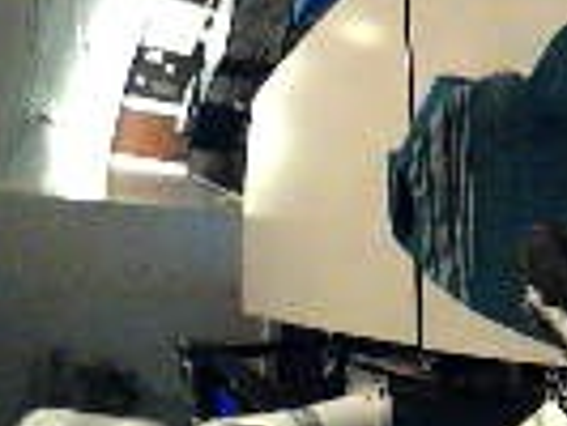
the spot at column 432, row 168 distance from viewpoint (m): 0.311
depth margin the spot at column 198, row 219 over the spot at column 475, row 232 (m): 1.896
the spot at column 309, row 87 vs the spot at column 343, row 270 nearer: spot at column 343, row 270
